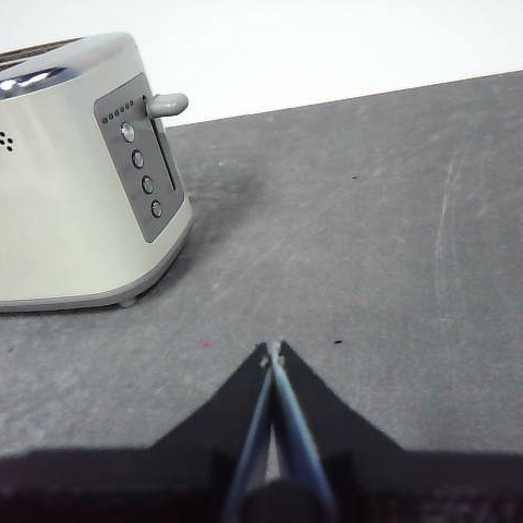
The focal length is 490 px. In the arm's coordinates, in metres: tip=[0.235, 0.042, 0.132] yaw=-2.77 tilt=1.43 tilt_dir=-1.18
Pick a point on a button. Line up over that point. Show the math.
Button: pixel (128, 132)
Spot straight below the gripper: below the image
Error right in the image ≈ -0.107 m
Error up in the image ≈ 0.264 m
Image right, in the arm's axes = (cos(yaw), sin(yaw)) = (cos(-2.77), sin(-2.77)) = (-0.932, -0.363)
Image up, in the arm's axes = (-sin(yaw), cos(yaw)) = (0.363, -0.932)
Move = error right · image right + error up · image up = -0.107 · (-0.932, -0.363) + 0.264 · (0.363, -0.932) = (0.196, -0.207) m
Goal = tip + move = (0.235, 0.042) + (0.196, -0.207) = (0.431, -0.165) m
Distance to move = √(0.196² + (-0.207)²) = 0.285 m
Lined up before moving (within 0.02 m)? 0.285 ≥ 0.02, so no
